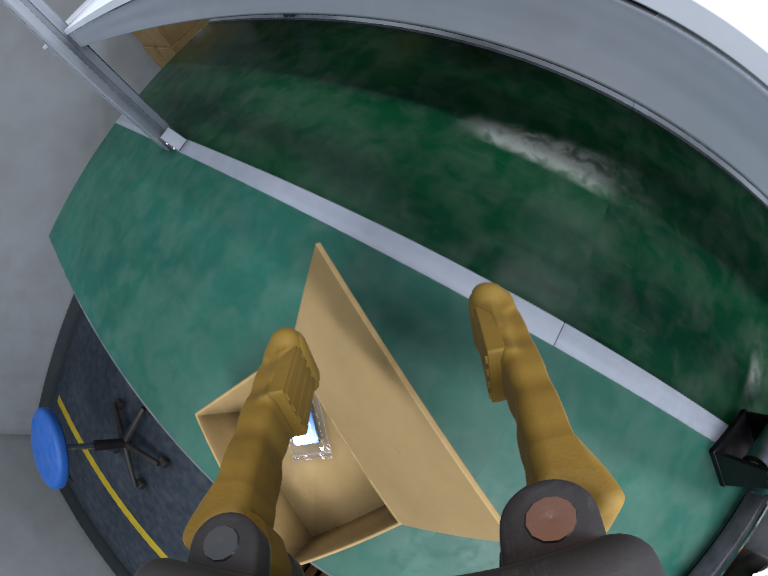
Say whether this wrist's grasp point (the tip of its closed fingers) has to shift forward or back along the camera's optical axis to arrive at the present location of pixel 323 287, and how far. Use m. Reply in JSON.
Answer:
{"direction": "forward", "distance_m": 0.068}

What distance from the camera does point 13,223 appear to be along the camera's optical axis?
0.937m

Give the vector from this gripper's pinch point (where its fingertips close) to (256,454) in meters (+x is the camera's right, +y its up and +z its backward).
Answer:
(-0.037, -0.025, 0.054)

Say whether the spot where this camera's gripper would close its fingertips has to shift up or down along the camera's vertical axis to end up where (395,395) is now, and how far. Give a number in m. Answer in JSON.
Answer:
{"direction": "down", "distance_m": 0.037}

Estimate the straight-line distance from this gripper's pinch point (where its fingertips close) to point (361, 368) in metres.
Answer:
0.070

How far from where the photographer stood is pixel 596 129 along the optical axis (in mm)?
414

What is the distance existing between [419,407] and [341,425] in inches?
5.49

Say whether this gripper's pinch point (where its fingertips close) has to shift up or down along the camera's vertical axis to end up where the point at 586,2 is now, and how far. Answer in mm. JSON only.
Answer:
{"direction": "up", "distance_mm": 106}

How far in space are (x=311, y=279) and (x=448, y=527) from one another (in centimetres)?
18.9

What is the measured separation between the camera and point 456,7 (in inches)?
3.59

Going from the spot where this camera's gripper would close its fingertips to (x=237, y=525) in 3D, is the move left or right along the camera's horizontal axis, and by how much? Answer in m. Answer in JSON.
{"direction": "left", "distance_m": 0.033}

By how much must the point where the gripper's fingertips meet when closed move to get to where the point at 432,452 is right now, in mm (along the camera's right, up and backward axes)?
(23, -66, -28)

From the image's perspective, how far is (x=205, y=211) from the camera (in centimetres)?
49.9

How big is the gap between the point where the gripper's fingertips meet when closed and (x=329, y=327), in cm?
8.9

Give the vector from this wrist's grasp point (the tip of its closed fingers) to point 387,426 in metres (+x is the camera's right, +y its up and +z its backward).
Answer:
(0.000, -0.065, -0.062)

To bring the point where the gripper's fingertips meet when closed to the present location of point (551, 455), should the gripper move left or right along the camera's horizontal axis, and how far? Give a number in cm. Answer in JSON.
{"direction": "right", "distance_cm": 3.2}

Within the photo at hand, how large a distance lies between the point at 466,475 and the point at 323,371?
5.73 inches

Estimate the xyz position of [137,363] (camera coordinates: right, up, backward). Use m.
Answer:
(-0.418, -0.128, -0.455)

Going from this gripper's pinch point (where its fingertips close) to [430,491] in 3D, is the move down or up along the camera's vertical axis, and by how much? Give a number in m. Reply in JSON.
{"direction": "down", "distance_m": 0.105}

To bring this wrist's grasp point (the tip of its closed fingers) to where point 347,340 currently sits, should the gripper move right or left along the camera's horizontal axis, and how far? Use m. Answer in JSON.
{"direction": "left", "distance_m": 0.024}
